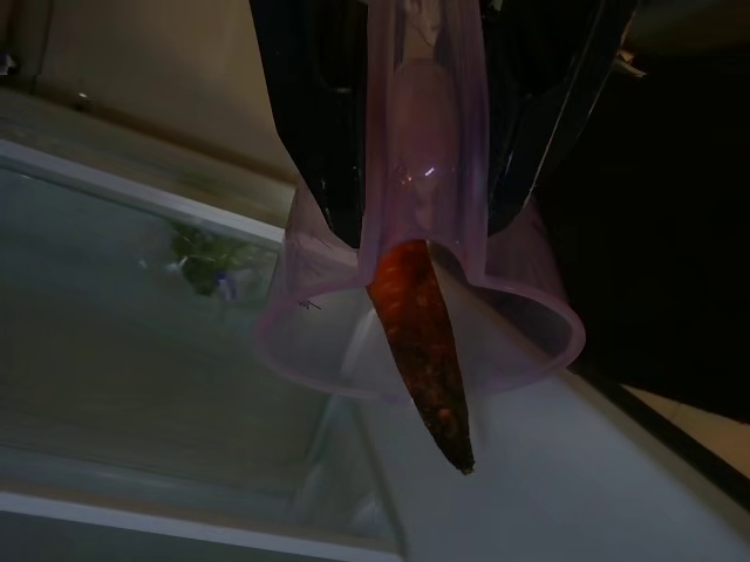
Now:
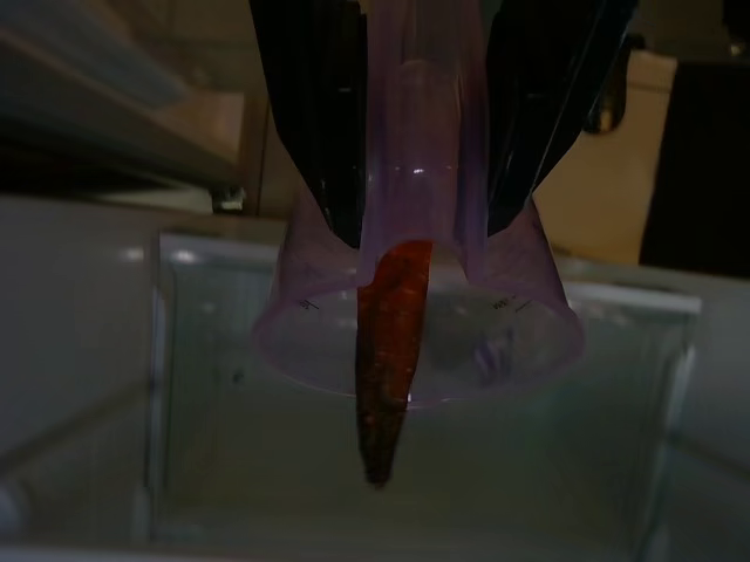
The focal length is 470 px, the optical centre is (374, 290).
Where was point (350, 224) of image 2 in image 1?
on the gripper
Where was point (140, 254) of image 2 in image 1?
out of view
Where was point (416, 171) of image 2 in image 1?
moved
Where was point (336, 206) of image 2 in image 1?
on the gripper
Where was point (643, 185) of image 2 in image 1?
hidden
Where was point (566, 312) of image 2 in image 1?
on the gripper
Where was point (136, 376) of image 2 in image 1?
out of view
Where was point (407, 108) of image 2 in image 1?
moved
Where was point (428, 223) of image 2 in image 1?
moved
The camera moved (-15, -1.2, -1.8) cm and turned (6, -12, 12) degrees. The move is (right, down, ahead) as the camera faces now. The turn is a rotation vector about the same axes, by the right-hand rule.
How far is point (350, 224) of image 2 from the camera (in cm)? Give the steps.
Match in image 1: it moves with the camera, so can't triangulate
Depth ≈ 9.1 cm
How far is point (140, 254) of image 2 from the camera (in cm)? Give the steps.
Match in image 1: out of view, so can't triangulate
Depth ≈ 37.0 cm
